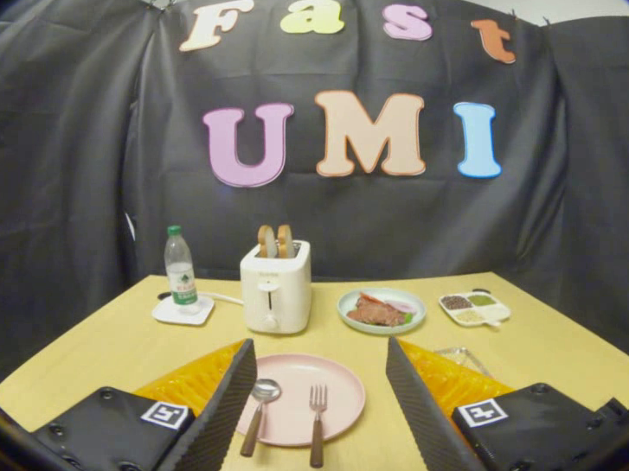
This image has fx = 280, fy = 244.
**what's the gap in depth from the spot at pixel (x=337, y=307) to the spot at pixel (x=394, y=245)
In centimeters, please. Roughly is fine. Tell me briefly.**
Something like 28cm.

**I need the actual distance from the spot at pixel (x=337, y=307) to the spot at pixel (x=205, y=39), not the on-screen one. In centimeters, please. Roughly is fine. Tell me briefly.**
Just about 114cm.

**From the camera, how far is the spot at pixel (x=348, y=240)? In centimeters, please. Roughly is fine. Tell me briefly.**
It's about 90cm away.

**how far away is the spot at pixel (x=195, y=257) from the camera in this shot
In centimeters, please. Roughly is fine. Tell me briefly.**
Roughly 93cm.

**Could you check if the spot at pixel (x=439, y=239) is closer to the camera than 50cm?**
No

**How far would I have to move to get from the spot at pixel (x=195, y=257) to the spot at pixel (x=348, y=240) in a straight line? In centimeters, please. Roughly is fine. Tell me briefly.**
Around 53cm, point to point.

**Checking: how far is the spot at pixel (x=205, y=39) from my camera right now? In centimeters, please. Roughly is fine. Tell me briefly.**
Looks like 76cm.

